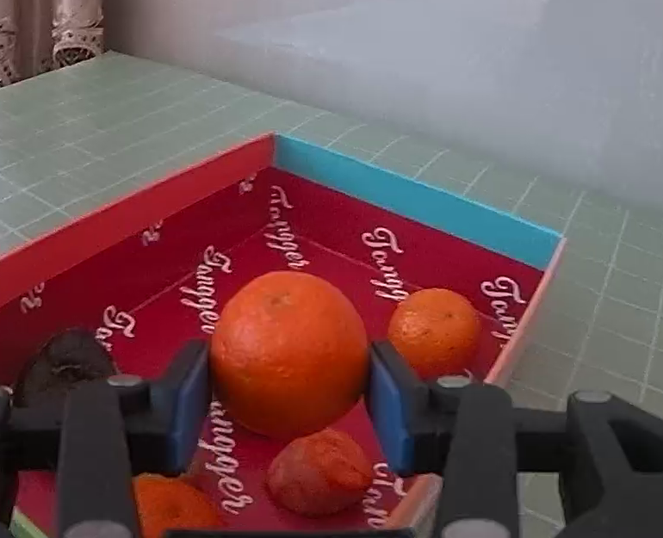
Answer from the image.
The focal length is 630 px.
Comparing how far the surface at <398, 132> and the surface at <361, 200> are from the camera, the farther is the surface at <398, 132>.
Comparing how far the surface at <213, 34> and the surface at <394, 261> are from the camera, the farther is the surface at <213, 34>.
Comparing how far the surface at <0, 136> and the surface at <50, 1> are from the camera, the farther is the surface at <50, 1>.
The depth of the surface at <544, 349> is 29.8 cm.
